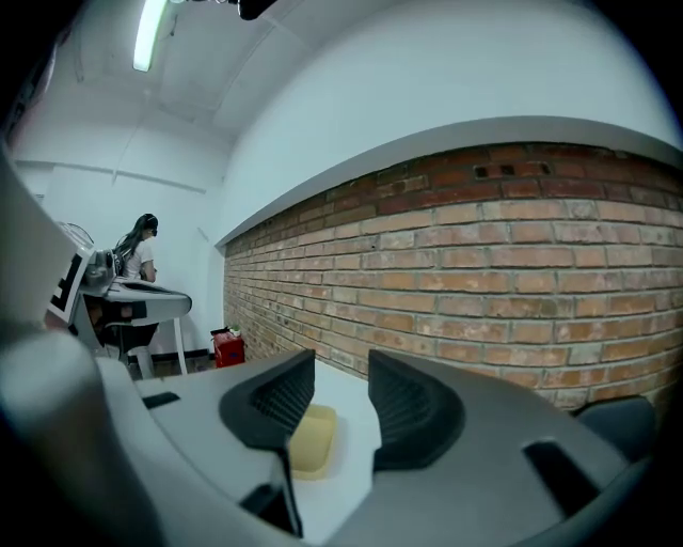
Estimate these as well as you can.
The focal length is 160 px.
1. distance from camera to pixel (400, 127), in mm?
Roughly 305 millimeters.
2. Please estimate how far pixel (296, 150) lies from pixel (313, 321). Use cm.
Roughly 73.4 centimeters.
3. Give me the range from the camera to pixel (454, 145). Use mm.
Roughly 294 millimeters.
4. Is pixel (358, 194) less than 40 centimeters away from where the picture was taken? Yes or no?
No.
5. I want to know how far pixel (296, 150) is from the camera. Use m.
Roughly 0.584 meters.
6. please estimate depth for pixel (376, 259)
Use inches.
Roughly 19.2 inches.
